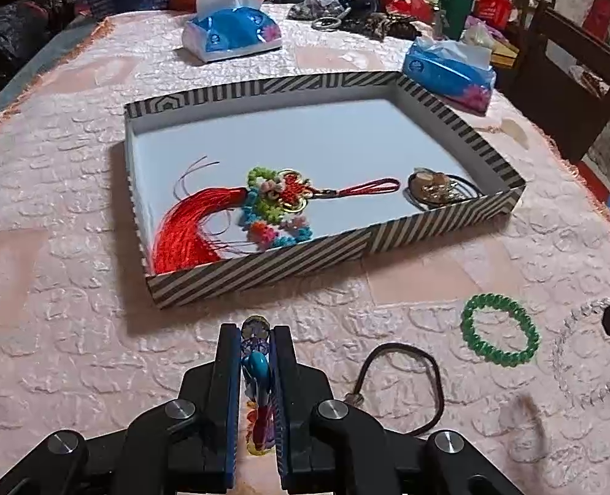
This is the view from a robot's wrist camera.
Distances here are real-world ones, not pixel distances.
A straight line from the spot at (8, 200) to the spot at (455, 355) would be 40 cm long.
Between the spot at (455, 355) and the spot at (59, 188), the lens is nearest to the spot at (455, 355).
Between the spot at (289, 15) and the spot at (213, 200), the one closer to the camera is the spot at (213, 200).
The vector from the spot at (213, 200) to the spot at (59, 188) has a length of 16 cm.
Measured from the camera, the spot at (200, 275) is 21 cm away.
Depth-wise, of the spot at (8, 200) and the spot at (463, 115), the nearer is the spot at (8, 200).
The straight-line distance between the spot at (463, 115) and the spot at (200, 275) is 41 cm.
